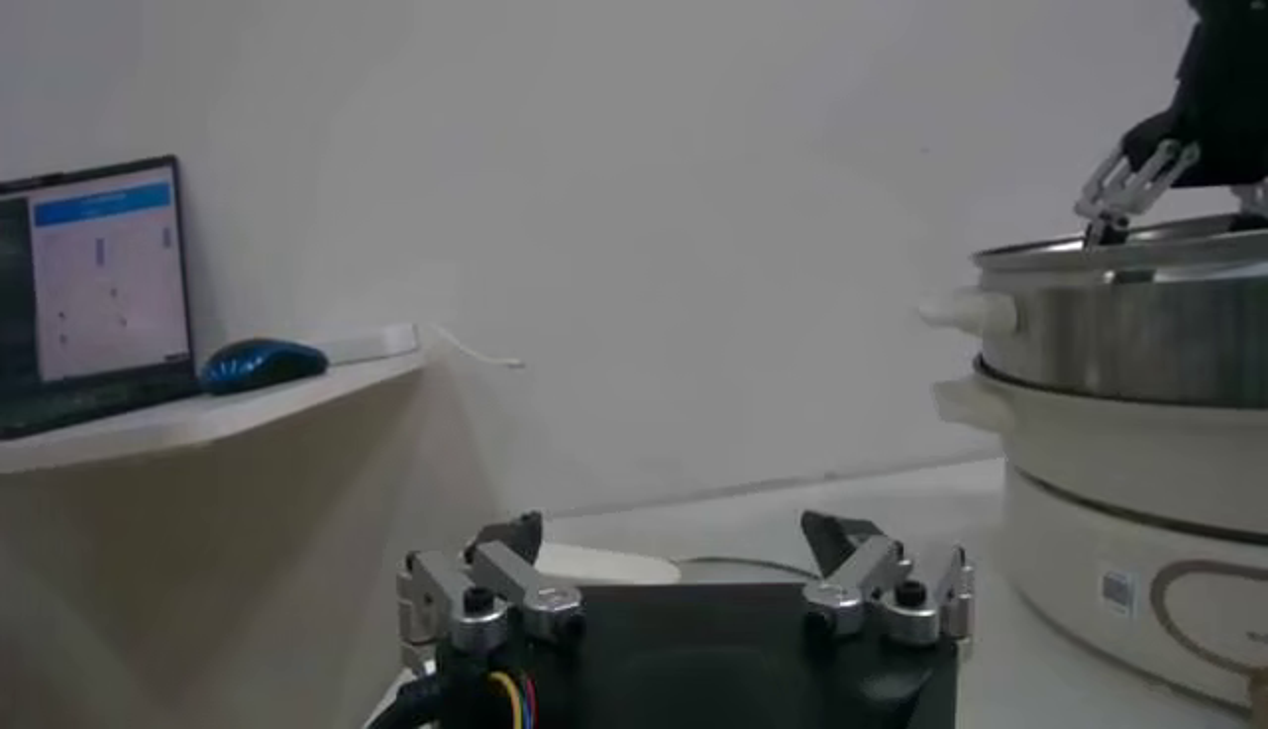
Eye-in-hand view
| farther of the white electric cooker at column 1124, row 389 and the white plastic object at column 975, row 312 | The white plastic object |
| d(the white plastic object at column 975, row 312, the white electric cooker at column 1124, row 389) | 87 millimetres |
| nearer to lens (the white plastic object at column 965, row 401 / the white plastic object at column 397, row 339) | The white plastic object at column 965, row 401 |
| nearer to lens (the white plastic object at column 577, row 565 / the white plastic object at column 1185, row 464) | The white plastic object at column 1185, row 464 |
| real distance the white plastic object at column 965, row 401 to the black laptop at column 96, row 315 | 830 millimetres |
